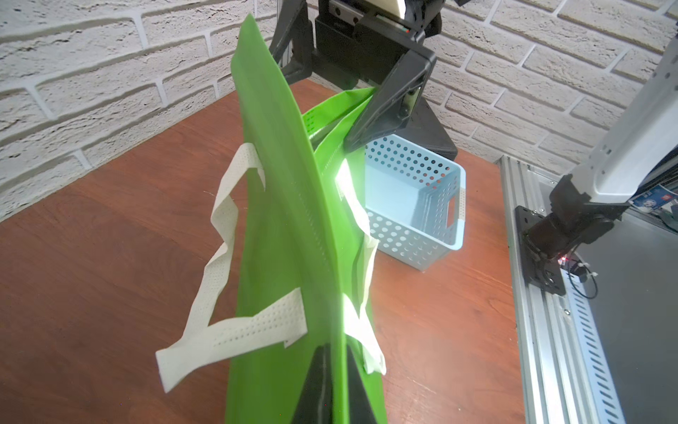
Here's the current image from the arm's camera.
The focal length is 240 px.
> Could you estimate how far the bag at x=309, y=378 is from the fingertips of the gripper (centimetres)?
Roughly 2.3 cm.
